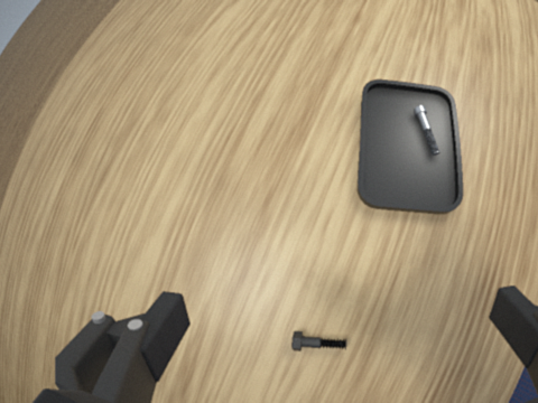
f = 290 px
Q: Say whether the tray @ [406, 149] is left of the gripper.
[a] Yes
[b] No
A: b
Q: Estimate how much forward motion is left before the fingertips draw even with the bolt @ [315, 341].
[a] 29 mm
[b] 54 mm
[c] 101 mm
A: c
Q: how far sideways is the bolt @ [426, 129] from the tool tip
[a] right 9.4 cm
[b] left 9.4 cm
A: a
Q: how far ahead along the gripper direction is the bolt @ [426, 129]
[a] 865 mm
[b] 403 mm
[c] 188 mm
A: c
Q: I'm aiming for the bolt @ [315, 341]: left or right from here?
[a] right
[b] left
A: b
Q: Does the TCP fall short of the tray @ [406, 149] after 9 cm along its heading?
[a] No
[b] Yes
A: b
